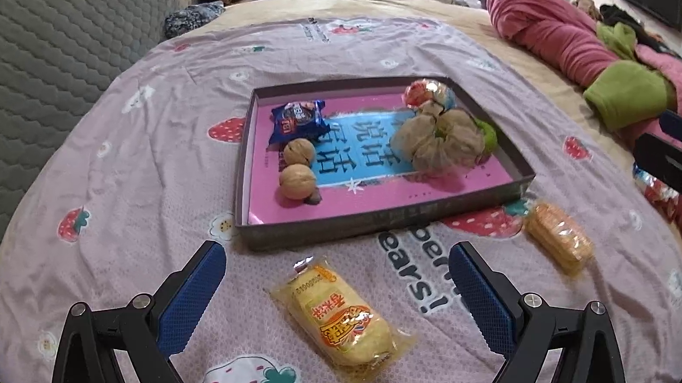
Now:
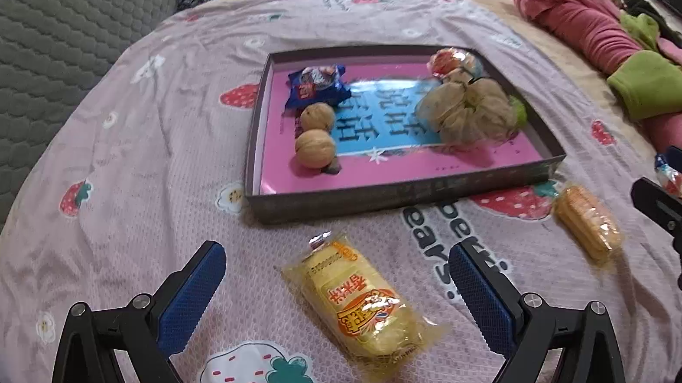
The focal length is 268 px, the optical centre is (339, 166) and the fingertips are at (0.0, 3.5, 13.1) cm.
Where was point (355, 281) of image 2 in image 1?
[334, 299]
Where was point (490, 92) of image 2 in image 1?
[459, 122]
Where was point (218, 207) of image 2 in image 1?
[210, 236]
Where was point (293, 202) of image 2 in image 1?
[278, 231]
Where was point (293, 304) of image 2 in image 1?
[281, 321]
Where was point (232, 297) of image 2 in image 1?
[226, 317]
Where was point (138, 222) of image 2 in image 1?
[136, 249]
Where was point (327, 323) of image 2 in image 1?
[312, 337]
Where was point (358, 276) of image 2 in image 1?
[338, 294]
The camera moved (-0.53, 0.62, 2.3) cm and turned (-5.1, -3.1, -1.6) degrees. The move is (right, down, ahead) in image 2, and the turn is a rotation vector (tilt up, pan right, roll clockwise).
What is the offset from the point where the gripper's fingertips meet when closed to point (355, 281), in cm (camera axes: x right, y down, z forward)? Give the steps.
Same point in image 1: (334, 299)
Lens distortion: too large to triangulate
Estimated depth ≈ 14.2 cm
Right of the camera ≈ 0.9 cm
Down from the camera ≈ 6.5 cm
From the fingertips = (right, down, depth) - fingertips = (0.9, 6.5, 14.2) - (0.0, 3.5, 13.1) = (0.9, 3.0, 1.1) cm
Is that point where the fingertips would close? no
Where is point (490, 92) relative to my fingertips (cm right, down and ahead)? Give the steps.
Same point in image 1: (459, 122)
Lens distortion: too large to triangulate
Estimated depth ≈ 21.8 cm
Right of the camera ≈ 14.3 cm
Down from the camera ≈ -7.0 cm
From the fingertips = (right, down, depth) - fingertips = (14.3, -7.0, 21.8) - (0.0, 3.5, 13.1) = (14.3, -10.5, 8.7) cm
Is that point where the fingertips would close? no
